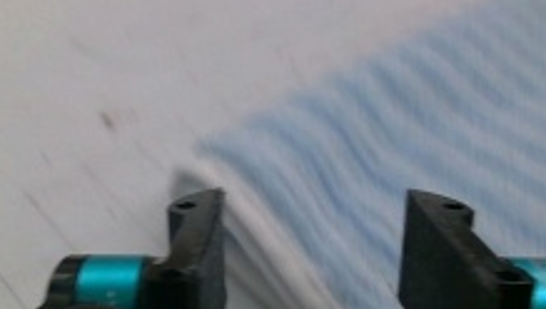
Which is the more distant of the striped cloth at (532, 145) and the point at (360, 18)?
The point at (360, 18)
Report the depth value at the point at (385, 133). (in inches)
8.2 inches
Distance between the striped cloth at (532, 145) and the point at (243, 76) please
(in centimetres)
12.1 centimetres
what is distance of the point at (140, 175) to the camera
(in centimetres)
17.6 centimetres
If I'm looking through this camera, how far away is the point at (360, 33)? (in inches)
10.6 inches
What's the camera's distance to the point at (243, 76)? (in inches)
9.0 inches
